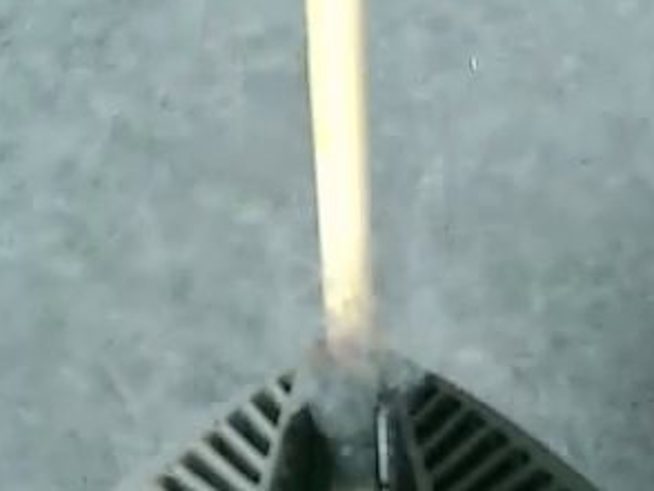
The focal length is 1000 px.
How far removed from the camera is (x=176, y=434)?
1.007 ft

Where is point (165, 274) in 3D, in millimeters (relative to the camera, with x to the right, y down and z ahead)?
(-51, 9, 326)

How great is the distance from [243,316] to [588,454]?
116 mm

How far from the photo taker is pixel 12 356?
0.317 m

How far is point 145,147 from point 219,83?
0.034 metres

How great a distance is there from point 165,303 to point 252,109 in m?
0.073

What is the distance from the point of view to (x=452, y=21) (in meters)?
0.359

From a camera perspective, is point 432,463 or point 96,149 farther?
point 96,149

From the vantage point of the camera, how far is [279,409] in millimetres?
120

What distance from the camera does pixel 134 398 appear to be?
0.311 m

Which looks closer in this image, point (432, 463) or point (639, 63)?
point (432, 463)

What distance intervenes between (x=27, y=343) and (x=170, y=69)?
10.4 centimetres

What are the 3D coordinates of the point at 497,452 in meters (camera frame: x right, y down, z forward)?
(0.019, 0.023, 0.111)

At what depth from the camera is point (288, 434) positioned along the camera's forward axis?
115 millimetres

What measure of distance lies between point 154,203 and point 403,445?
0.231 m

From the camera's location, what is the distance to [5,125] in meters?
0.347

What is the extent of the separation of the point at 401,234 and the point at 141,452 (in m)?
0.105

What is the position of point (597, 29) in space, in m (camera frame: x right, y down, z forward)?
(0.098, -0.078, 0.357)

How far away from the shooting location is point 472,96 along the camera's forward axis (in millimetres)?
348

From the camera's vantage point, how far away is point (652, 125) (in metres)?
0.342

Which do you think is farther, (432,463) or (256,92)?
(256,92)
